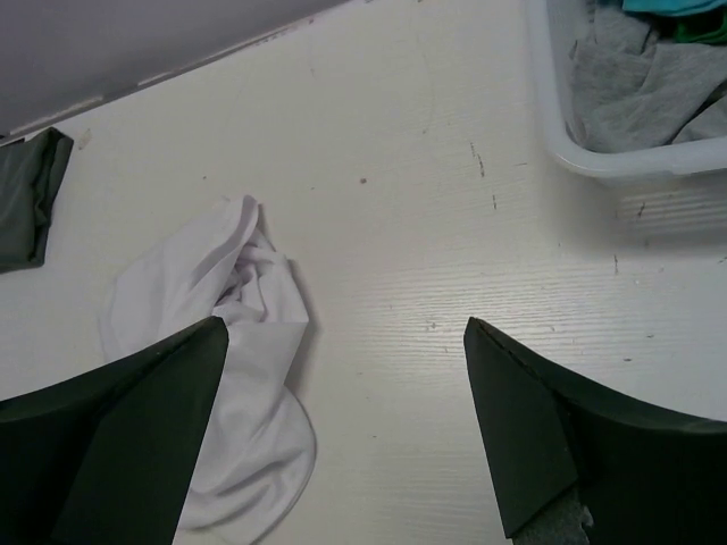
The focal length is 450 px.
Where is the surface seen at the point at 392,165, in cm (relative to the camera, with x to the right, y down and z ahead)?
(2.7, -10.8, 42.1)

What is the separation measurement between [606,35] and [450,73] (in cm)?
13.2

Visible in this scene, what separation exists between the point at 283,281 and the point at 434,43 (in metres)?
0.28

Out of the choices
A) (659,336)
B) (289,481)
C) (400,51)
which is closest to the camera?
(659,336)

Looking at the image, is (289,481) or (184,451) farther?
(289,481)

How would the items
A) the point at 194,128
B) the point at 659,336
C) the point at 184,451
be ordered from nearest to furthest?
the point at 184,451, the point at 659,336, the point at 194,128

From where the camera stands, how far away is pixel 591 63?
313mm

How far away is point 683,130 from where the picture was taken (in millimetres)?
285

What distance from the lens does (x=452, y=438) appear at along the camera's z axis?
1.103ft

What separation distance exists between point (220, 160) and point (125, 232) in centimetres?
15.8

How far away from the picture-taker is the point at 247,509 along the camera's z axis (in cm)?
39.0

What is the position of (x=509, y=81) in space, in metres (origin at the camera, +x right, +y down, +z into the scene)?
(0.130, -0.177, 0.394)

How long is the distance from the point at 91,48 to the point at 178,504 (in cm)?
68.7

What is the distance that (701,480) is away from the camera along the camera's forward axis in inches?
2.02

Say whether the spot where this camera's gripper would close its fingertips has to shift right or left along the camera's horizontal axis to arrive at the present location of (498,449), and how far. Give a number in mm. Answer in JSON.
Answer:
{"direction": "right", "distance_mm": 42}

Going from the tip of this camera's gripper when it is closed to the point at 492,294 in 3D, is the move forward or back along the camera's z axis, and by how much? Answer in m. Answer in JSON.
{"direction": "forward", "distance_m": 0.203}

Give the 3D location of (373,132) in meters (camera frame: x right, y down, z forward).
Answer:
(0.009, -0.145, 0.439)

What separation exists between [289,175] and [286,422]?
0.815 feet

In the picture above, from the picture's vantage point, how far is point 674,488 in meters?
0.06

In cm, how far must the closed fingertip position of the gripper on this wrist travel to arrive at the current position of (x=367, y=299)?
24.6

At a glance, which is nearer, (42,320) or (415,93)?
(415,93)

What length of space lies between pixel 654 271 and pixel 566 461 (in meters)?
0.29

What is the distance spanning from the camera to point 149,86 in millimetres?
638

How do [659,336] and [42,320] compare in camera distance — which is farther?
[42,320]

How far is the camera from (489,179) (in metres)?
0.38

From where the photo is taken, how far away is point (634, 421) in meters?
0.07

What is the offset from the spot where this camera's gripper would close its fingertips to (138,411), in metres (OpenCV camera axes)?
(-0.041, 0.011, -0.057)
